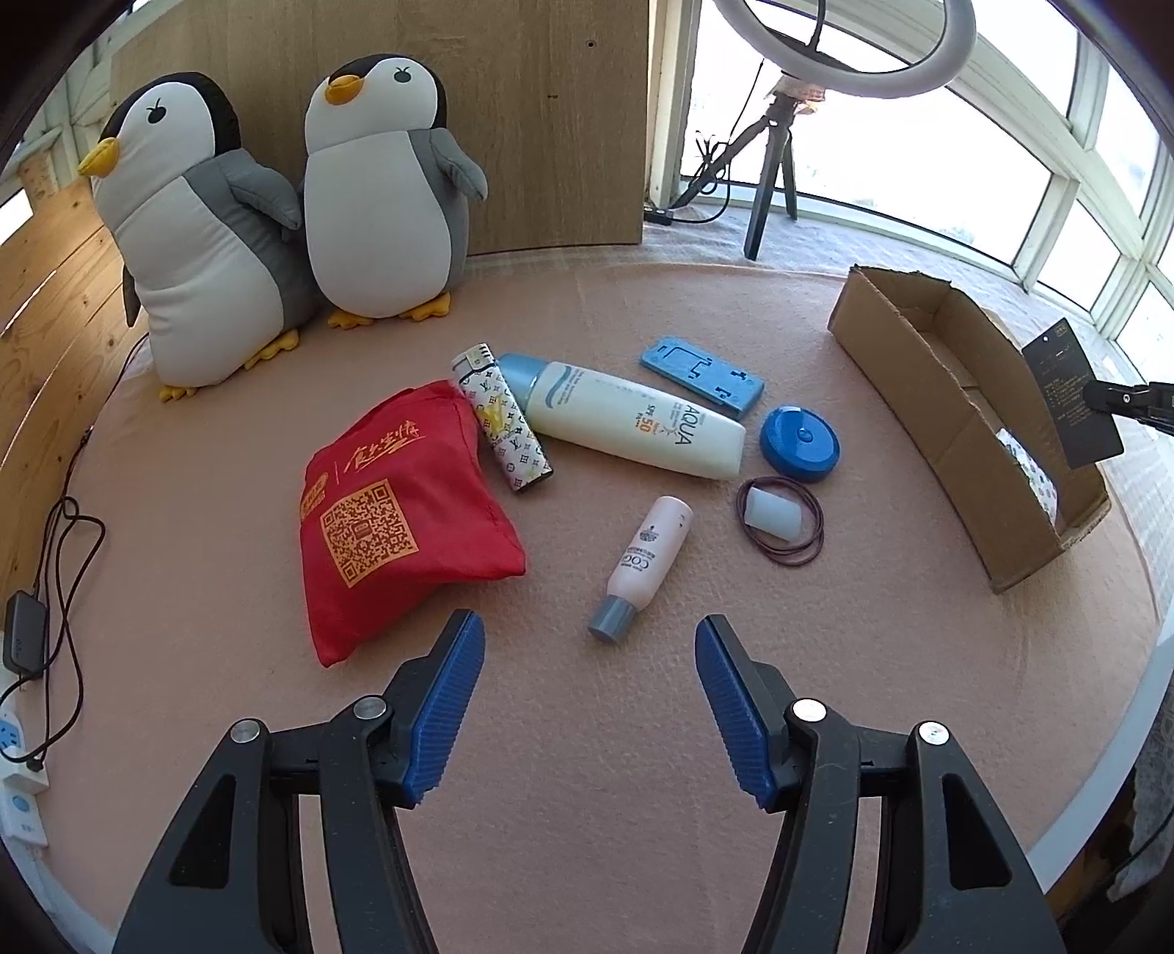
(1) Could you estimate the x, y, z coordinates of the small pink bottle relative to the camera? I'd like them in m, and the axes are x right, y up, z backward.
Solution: (0.024, -0.026, -0.188)
